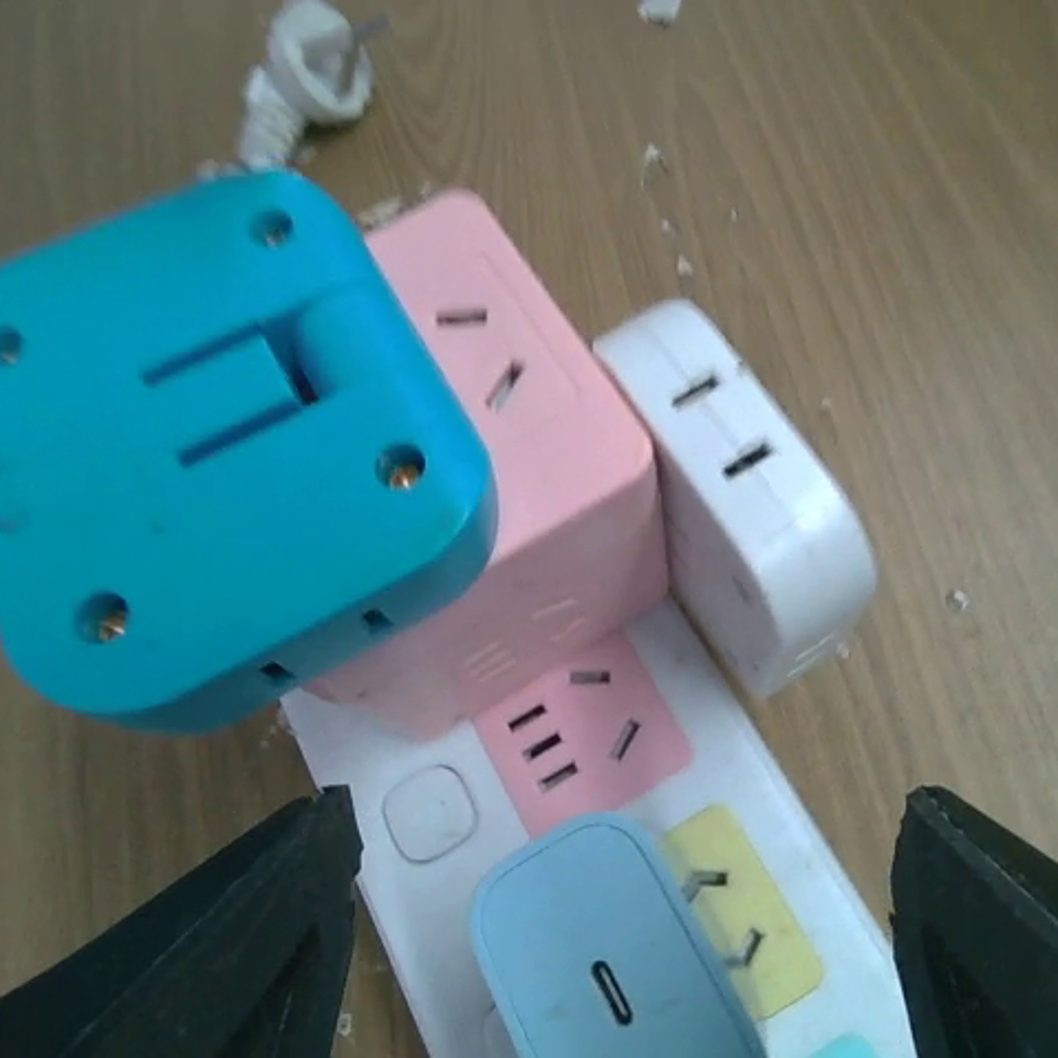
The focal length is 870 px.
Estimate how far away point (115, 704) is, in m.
0.090
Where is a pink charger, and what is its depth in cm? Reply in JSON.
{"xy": [578, 563], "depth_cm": 12.9}
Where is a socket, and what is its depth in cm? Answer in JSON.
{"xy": [583, 739], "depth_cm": 16.2}
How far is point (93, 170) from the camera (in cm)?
27.0
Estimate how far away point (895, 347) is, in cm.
21.6
